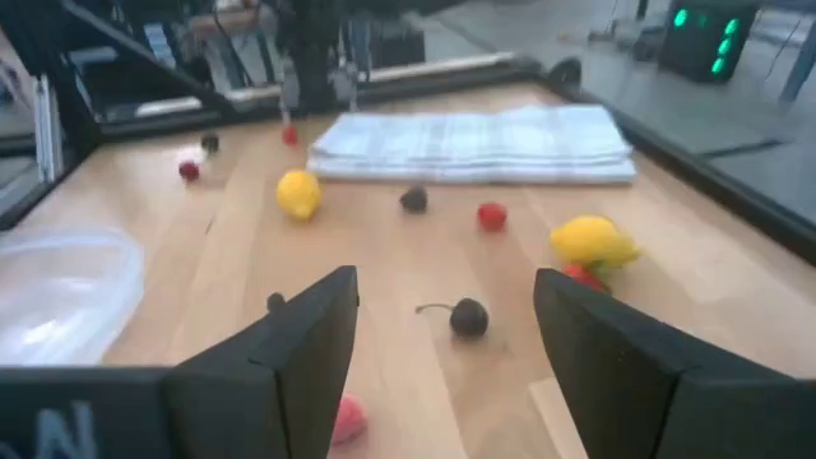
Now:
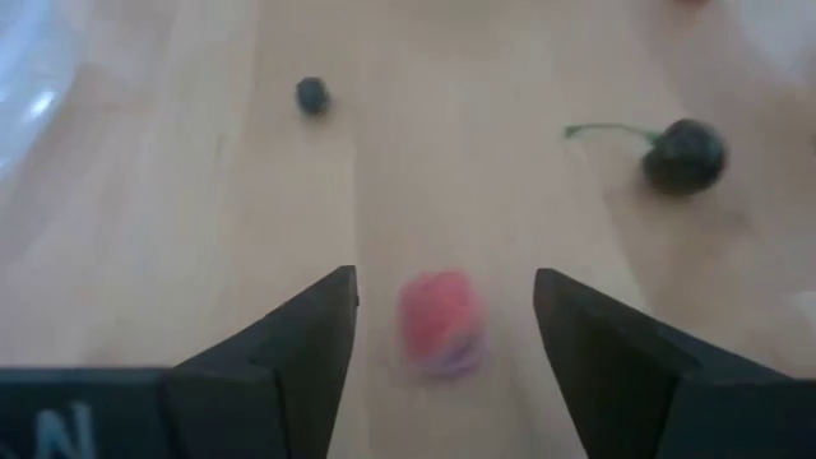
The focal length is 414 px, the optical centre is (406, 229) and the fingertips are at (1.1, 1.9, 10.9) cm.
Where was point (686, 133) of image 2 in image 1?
[465, 305]
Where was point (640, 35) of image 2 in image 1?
[464, 250]
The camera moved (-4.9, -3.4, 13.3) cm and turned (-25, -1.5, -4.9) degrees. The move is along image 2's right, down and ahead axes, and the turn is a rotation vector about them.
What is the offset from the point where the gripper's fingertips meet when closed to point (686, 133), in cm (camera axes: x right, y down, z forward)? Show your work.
Match in image 1: (465, 305)
Lens distortion: small
With the camera's turn undone = (465, 305) rotated by (25, 1.5, 4.9) degrees = (478, 127)
Parallax in x = 478 − 686 = -208 px
Pixels from centre = 478 − 406 = 72 px
Depth = (focal length × move right − pixels from centre × move ahead) / parallax = (414 × (-4.9) − 72 × 13.3) / (-208) = (-2028.6 − 957.6) / (-208) = -2986.2 / (-208) = 14.4 cm
Right of the camera ≈ 9.9 cm
Down from the camera ≈ -3.4 cm
Offset = (right, down, depth) − fingertips = (9.9, -3.4, 14.4) − (1.1, 1.9, 10.9) = (8.8, -5.3, 3.5) cm
Is that point where the fingertips would close? no
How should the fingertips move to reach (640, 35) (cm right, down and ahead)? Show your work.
Match in image 1: (464, 250)
Lens distortion: small
With the camera's turn undone = (464, 250) rotated by (25, 1.5, 4.9) degrees = (486, 67)
Parallax in x = 486 − 640 = -154 px
Pixels from centre = 486 − 406 = 80 px
Depth = (focal length × move right − pixels from centre × move ahead) / parallax = (414 × (-4.9) − 80 × 13.3) / (-154) = (-2028.6 − 1064) / (-154) = -3092.6 / (-154) = 20.1 cm
Right of the camera ≈ 11.5 cm
Down from the camera ≈ -9.6 cm
Offset = (right, down, depth) − fingertips = (11.5, -9.6, 20.1) − (1.1, 1.9, 10.9) = (10.4, -11.5, 9.2) cm
Is that point where the fingertips would close? no
